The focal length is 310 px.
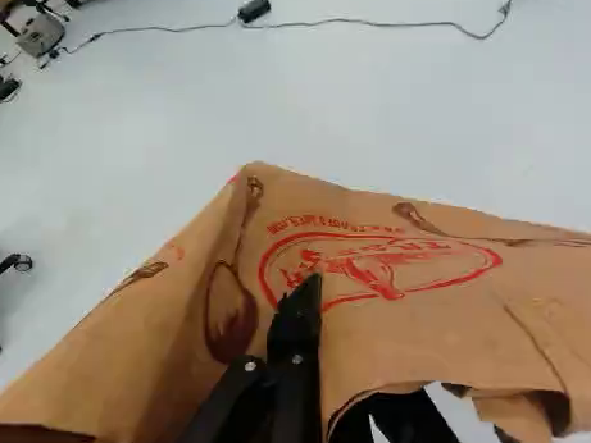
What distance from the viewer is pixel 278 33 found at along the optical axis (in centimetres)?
176.6

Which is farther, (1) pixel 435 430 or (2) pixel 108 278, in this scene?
(2) pixel 108 278

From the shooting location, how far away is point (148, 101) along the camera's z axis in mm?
1914

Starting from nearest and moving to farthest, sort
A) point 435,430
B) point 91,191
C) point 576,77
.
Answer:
point 435,430 → point 576,77 → point 91,191

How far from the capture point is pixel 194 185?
1.444 m

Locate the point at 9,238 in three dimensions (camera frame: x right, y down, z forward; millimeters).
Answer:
(-1555, 97, 1757)

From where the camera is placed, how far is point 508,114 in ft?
3.420

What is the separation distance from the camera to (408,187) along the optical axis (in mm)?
1052

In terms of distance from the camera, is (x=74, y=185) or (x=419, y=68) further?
(x=74, y=185)

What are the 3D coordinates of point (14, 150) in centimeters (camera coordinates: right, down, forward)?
(-191.1, -48.3, 222.8)

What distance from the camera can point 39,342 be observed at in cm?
132.0

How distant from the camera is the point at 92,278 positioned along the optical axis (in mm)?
1386

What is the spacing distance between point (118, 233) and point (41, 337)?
52.4cm

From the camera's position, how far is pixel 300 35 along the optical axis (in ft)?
5.543

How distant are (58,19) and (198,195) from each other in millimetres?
3005

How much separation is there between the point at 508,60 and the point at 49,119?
274.9cm

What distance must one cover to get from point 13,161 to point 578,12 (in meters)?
3.178

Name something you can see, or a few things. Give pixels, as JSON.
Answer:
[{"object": "paper grocery bag", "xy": [410, 220]}]
